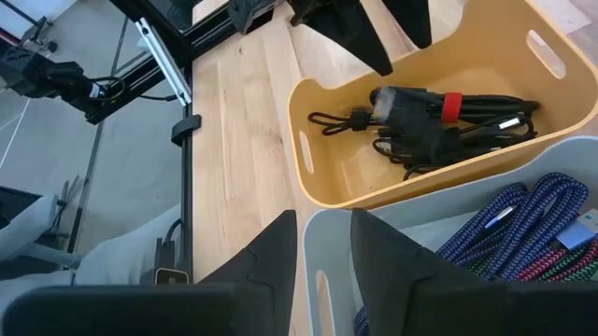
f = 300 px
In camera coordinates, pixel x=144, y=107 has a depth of 2.26 meters.
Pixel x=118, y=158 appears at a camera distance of 2.14 meters.
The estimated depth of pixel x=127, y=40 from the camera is 3.01 meters.
